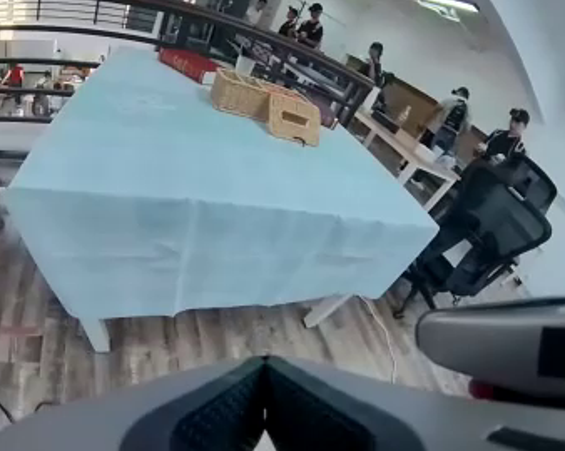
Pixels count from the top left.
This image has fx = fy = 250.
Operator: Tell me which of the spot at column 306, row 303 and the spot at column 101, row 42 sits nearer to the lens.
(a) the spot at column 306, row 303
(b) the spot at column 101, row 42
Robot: (a) the spot at column 306, row 303
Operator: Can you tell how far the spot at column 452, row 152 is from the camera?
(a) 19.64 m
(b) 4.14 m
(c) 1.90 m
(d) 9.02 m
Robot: (c) 1.90 m
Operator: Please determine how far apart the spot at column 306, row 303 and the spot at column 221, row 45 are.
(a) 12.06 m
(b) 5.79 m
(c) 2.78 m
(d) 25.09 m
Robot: (b) 5.79 m
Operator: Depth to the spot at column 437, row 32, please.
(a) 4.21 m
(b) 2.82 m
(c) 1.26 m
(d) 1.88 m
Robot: (a) 4.21 m
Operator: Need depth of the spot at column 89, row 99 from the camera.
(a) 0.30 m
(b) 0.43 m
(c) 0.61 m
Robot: (b) 0.43 m
